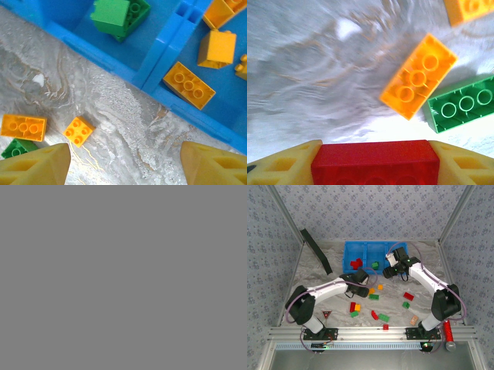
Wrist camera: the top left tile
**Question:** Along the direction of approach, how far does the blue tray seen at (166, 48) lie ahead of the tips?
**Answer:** Roughly 5.4 cm.

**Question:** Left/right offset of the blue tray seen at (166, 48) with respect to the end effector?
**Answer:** For the blue tray seen at (166, 48): 3.3 cm to the right.

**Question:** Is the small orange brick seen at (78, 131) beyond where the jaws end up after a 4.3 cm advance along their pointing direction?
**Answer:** yes

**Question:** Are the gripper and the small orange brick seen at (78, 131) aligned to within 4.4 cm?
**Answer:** no

